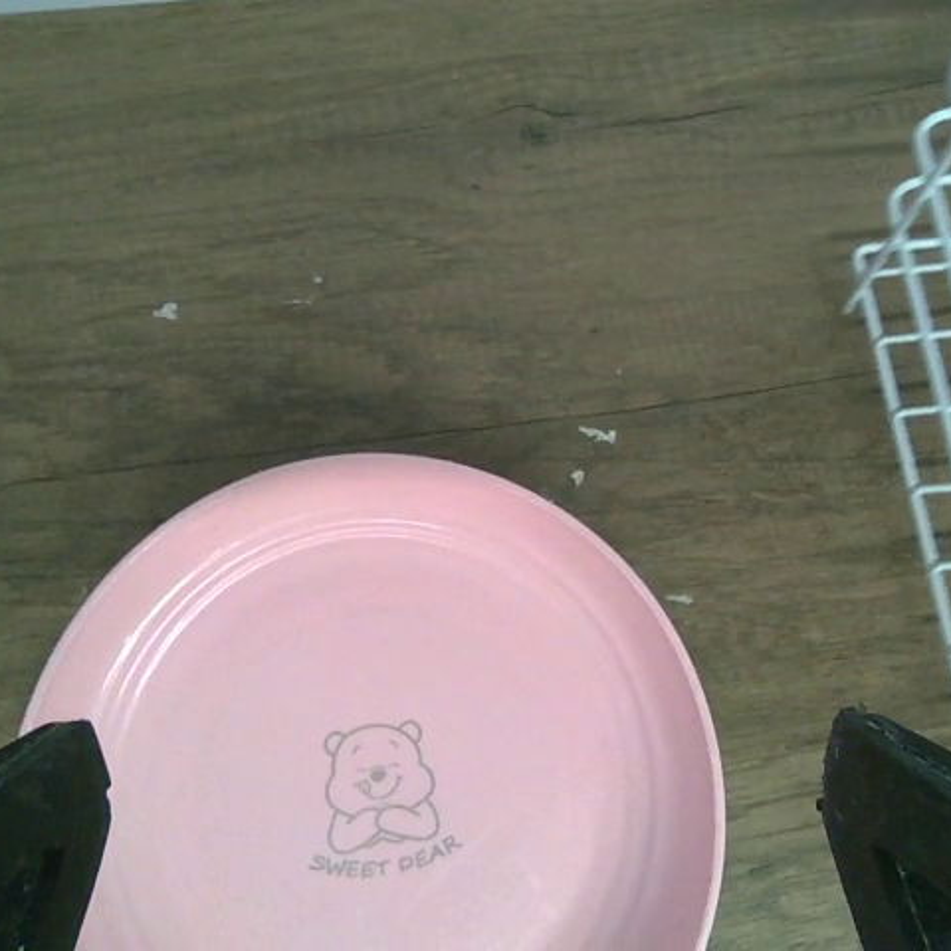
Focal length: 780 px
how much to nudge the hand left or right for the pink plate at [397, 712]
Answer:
Looks like 2.0 centimetres to the left.
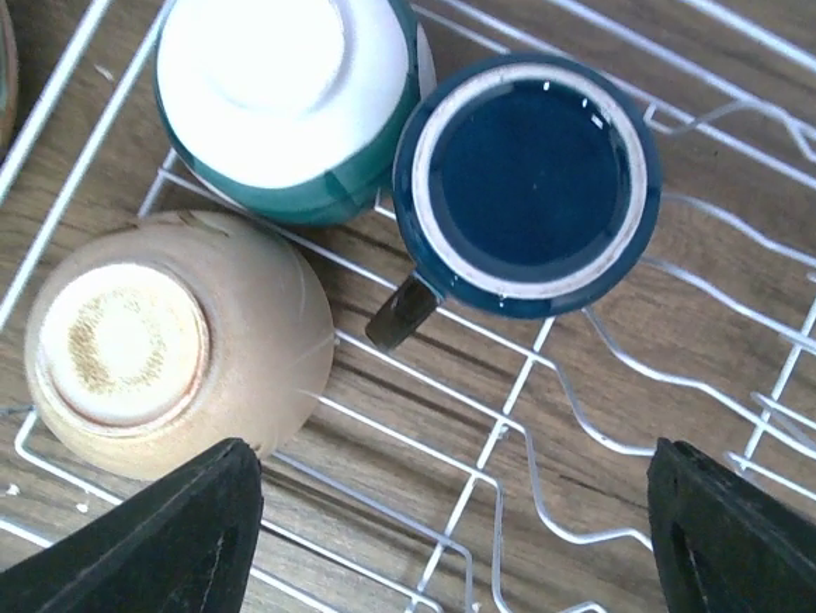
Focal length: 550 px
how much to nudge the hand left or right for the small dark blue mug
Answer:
Looks like 2.1 centimetres to the right.
